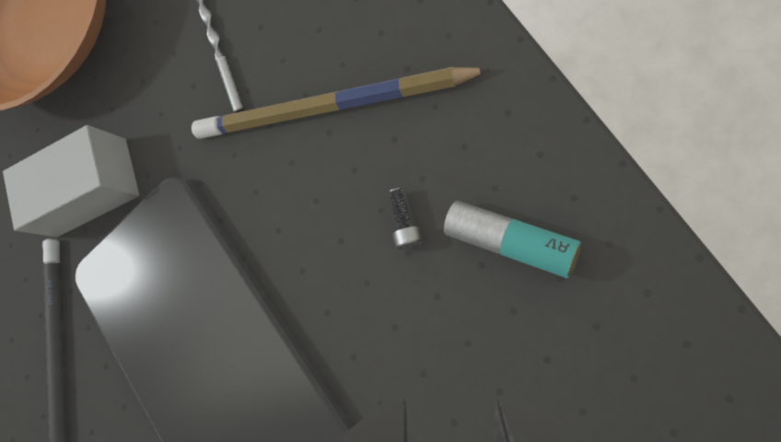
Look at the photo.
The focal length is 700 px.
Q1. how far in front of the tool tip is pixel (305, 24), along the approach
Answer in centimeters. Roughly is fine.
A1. 20cm

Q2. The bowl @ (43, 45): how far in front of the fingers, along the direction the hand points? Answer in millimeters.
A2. 250mm

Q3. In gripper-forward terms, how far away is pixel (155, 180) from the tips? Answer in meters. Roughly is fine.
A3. 0.20m

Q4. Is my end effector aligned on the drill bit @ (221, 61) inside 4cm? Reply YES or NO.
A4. NO

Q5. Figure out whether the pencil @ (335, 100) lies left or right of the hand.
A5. left

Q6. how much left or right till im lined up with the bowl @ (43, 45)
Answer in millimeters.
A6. left by 199mm

